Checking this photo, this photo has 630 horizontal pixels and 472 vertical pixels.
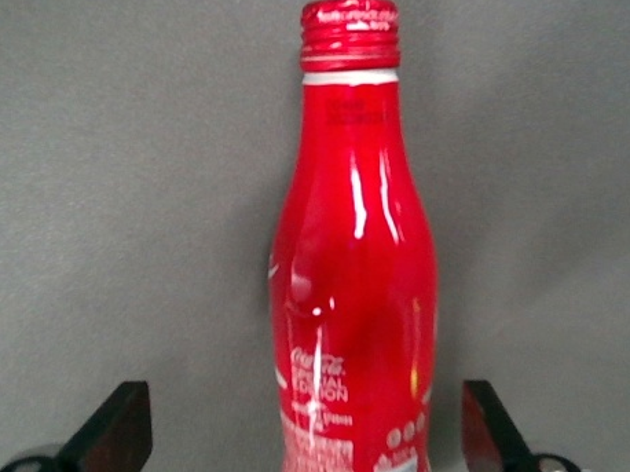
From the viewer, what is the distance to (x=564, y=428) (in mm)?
213

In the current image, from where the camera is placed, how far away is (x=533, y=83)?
173 millimetres

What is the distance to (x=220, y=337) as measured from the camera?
197 millimetres

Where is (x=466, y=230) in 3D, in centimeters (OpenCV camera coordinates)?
(5.4, -0.2, 18.8)

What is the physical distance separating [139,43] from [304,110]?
2.38 inches

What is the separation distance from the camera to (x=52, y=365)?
198 mm

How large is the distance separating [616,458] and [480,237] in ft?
0.382

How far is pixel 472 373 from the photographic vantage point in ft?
0.670

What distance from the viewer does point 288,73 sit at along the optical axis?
17.1 cm

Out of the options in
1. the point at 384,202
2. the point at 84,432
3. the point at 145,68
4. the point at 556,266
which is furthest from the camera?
the point at 556,266

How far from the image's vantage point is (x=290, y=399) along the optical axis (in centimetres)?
16.4

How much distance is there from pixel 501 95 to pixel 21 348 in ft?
0.628

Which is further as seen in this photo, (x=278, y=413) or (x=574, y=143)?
(x=278, y=413)

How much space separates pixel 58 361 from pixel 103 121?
90 mm

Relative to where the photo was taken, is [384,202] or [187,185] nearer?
[384,202]

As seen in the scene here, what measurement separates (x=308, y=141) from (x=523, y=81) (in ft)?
0.260

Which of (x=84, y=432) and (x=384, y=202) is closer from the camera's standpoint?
(x=84, y=432)

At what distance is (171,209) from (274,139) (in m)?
0.043

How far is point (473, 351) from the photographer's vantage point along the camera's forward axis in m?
0.202

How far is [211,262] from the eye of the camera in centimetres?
18.8

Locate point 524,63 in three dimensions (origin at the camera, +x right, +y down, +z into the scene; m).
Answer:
(0.070, -0.058, 0.172)

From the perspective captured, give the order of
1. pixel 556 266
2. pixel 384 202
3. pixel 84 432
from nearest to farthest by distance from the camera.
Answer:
pixel 84 432
pixel 384 202
pixel 556 266

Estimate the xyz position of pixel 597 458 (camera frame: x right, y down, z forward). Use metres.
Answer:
(0.117, 0.092, 0.218)
